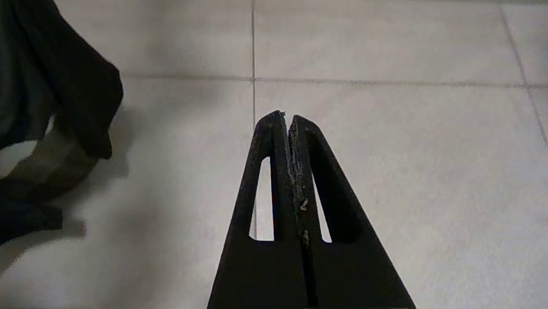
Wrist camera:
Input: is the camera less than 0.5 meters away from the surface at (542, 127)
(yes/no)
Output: No.
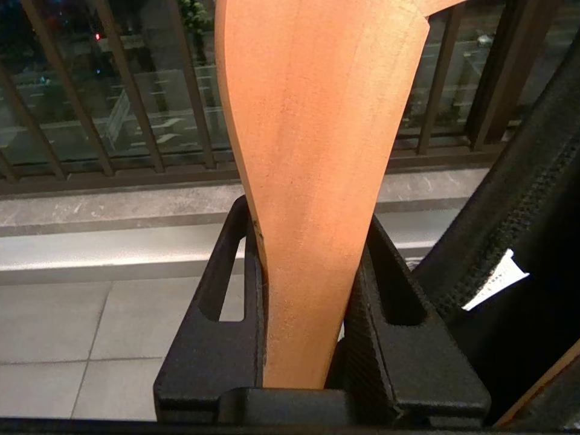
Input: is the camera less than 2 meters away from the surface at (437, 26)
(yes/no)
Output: Yes.
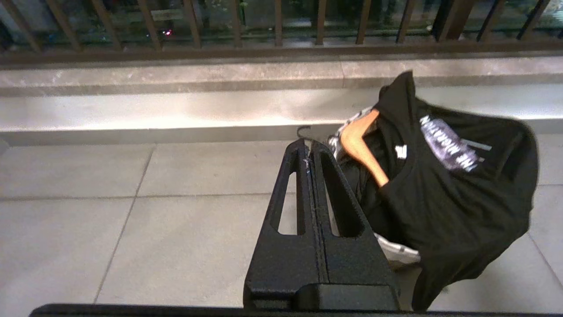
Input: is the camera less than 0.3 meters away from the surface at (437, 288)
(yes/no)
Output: No.
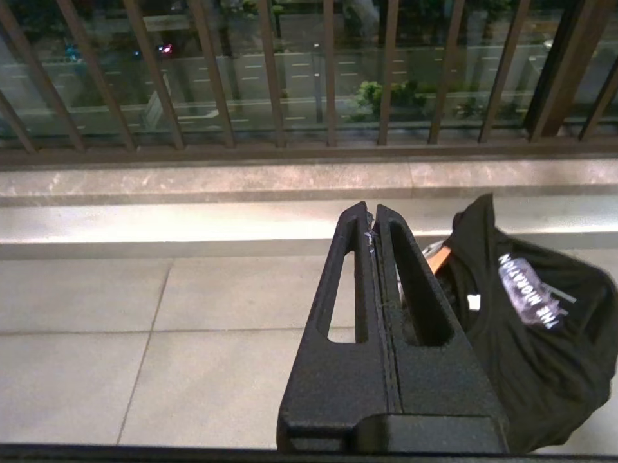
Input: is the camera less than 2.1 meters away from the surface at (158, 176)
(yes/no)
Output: Yes.
